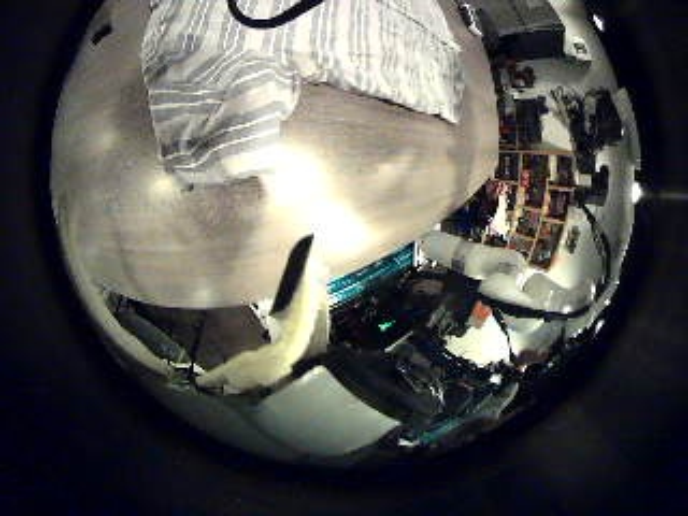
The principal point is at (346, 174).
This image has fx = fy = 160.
> Can you tell how far point <327, 246> is from the camera in cm?
22.0
> Can you tell how far point <461, 127> is from the camera in cm?
38.2
> Can you tell how far point <396, 259> is from the camera in cm?
43.4
